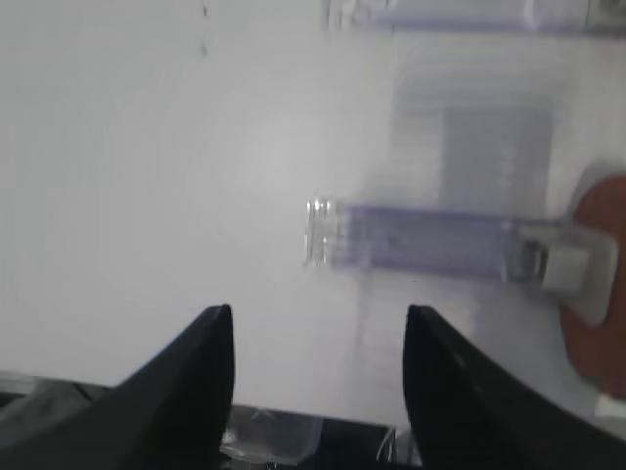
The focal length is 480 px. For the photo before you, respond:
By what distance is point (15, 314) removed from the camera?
29.9cm

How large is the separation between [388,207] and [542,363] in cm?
11.1

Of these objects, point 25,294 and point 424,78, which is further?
point 25,294

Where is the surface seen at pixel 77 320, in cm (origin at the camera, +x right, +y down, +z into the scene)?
(-14.2, 6.5, 29.0)

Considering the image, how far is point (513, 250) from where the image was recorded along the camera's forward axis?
0.241 meters

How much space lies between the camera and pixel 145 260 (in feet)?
0.909

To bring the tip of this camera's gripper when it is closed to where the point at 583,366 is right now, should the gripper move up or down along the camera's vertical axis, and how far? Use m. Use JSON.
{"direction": "down", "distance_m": 0.035}

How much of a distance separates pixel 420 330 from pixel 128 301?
0.224 m

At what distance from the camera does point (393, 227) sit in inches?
9.83

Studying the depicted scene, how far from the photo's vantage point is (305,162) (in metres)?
0.253

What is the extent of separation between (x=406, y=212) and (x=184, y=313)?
0.139 m

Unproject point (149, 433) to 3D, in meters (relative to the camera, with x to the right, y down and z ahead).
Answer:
(-0.023, 0.030, 0.066)

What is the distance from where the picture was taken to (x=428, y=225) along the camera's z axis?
247 mm

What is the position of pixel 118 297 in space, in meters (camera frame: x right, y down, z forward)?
(-0.115, 0.049, 0.283)

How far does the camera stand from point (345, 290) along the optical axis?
0.848 ft

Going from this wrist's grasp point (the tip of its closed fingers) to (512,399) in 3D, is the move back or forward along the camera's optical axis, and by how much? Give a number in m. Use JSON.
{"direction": "back", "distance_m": 0.045}

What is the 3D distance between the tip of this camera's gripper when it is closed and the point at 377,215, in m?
0.136

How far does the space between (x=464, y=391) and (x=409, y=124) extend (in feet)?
0.593

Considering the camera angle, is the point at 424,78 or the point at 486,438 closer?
the point at 486,438

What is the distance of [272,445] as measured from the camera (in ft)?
0.912

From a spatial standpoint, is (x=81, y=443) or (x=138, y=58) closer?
(x=81, y=443)

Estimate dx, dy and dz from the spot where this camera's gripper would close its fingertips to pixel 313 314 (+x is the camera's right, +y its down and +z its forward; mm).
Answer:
(-1, 28, 143)

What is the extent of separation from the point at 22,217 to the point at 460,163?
252mm

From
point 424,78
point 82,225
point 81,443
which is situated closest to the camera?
point 81,443

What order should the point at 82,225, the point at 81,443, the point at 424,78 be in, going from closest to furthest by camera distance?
1. the point at 81,443
2. the point at 424,78
3. the point at 82,225

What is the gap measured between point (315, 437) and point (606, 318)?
166 mm

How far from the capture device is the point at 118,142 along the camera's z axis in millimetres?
270
